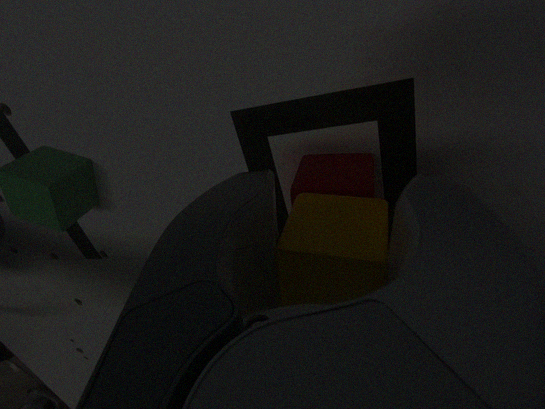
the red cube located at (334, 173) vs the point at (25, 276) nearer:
red cube located at (334, 173)
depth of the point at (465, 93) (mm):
155
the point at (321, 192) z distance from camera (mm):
158
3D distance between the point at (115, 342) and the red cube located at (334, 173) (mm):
129
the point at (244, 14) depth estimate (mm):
161
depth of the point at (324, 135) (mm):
184
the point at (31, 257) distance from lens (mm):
333
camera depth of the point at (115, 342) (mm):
66
